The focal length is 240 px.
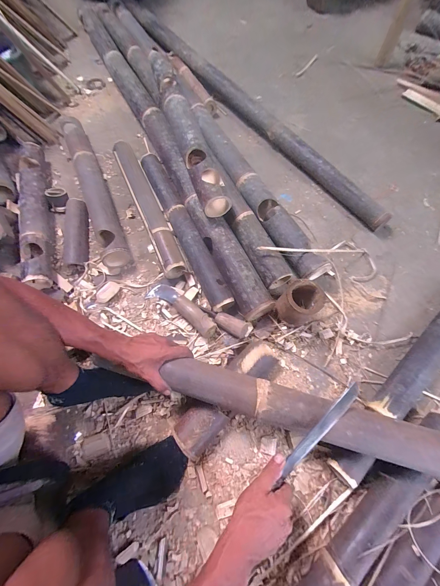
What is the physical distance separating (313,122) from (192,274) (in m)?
0.785

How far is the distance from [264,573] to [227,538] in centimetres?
23.2

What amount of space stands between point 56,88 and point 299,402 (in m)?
1.378

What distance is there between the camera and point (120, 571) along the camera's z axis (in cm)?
44.7

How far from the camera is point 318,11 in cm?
128.3

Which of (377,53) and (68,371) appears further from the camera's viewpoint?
(377,53)

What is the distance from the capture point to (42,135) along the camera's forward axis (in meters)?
0.851

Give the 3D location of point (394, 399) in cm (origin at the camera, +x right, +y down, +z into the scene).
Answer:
(36.8, 22.4, 50.4)

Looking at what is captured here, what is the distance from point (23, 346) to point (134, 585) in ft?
1.657

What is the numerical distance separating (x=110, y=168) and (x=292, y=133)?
64.6 centimetres

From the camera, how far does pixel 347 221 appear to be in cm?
76.0

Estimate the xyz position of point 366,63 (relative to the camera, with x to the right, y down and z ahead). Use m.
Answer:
(0.668, -1.046, 1.088)

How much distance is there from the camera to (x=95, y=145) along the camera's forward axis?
0.853 metres

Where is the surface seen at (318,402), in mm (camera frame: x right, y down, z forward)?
(186, 208, 454)

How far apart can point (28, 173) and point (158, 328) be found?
63.5 cm

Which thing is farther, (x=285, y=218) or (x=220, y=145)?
(x=220, y=145)

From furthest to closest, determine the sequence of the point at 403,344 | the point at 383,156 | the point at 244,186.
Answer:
the point at 383,156, the point at 244,186, the point at 403,344

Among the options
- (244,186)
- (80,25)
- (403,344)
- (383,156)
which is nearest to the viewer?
(403,344)

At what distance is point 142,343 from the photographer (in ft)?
1.559

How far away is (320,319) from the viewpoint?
0.639 metres

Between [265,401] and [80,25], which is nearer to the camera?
[265,401]

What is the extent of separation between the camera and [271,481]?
0.373 meters

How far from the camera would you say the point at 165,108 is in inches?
31.33
